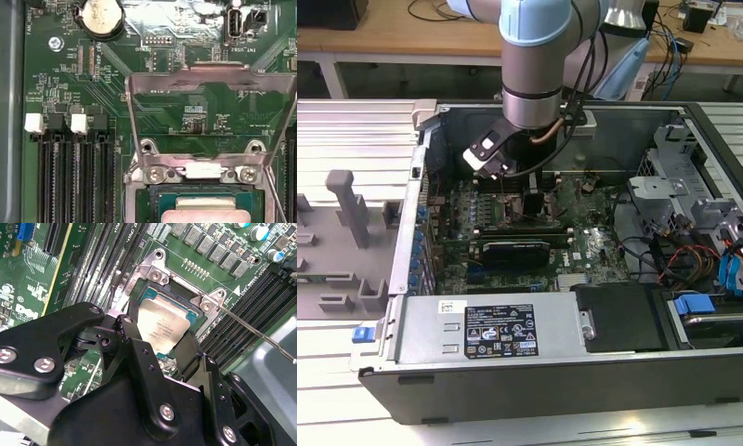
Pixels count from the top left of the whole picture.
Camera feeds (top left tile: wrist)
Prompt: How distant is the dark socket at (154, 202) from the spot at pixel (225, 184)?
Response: 1.4 in

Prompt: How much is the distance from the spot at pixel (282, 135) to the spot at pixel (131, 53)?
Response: 3.5 in

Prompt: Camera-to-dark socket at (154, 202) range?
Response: 6.2 in

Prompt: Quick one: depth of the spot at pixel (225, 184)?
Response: 6.2 in

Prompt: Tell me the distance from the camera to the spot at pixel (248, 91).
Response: 6.3 in

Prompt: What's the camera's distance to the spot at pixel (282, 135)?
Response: 6.2 in

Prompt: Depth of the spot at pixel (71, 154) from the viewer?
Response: 6.4 in

